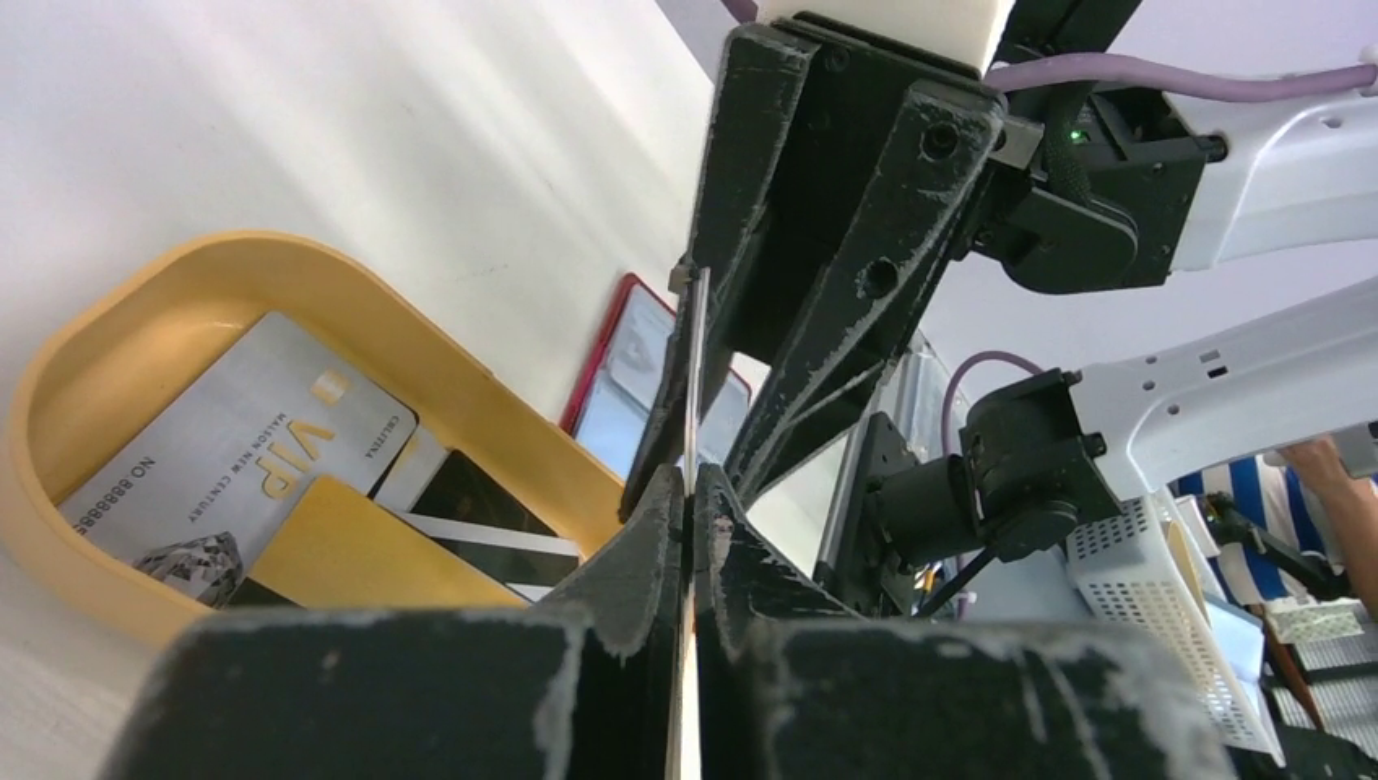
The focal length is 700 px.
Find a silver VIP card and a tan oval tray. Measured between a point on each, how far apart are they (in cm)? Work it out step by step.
Silver VIP card: pixel (280, 418), depth ≈ 20.0 cm
Tan oval tray: pixel (117, 364), depth ≈ 17.7 cm
Offset across the image ≈ 3.2 cm
Depth offset = 20.0 − 17.7 = 2.3 cm
Total distance = √(offset across the image² + depth offset²) = √(3.2² + 2.3²) = 3.9 cm
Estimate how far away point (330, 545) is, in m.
0.195
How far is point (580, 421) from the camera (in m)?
0.296
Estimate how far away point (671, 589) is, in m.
0.084
